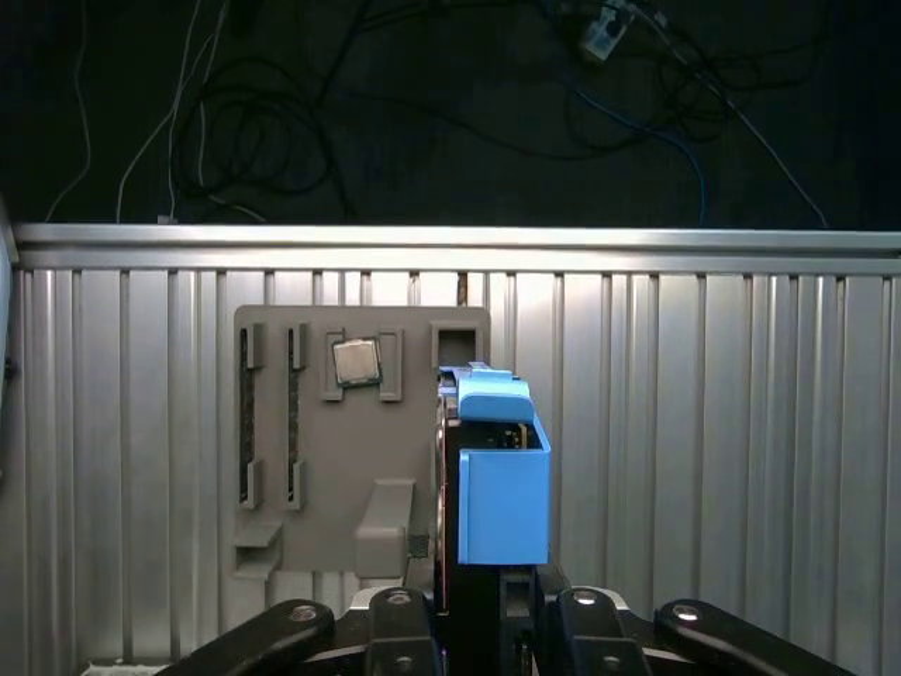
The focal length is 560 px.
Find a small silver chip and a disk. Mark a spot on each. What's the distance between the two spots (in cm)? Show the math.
Small silver chip: pixel (355, 361), depth ≈ 44.1 cm
Disk: pixel (448, 486), depth ≈ 11.9 cm
Offset across the image ≈ 7.7 cm
Depth offset = 44.1 - 11.9 = 32.2 cm
Distance = √(offset across the image² + depth offset²) = √(7.7² + 32.2²) = 33.1 cm
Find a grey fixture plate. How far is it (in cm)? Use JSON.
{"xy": [317, 466], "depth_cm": 45.4}
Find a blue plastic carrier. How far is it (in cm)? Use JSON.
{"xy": [503, 486], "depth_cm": 11.4}
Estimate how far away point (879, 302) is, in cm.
46.6
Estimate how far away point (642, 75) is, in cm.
128.3
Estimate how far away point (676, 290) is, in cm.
46.4
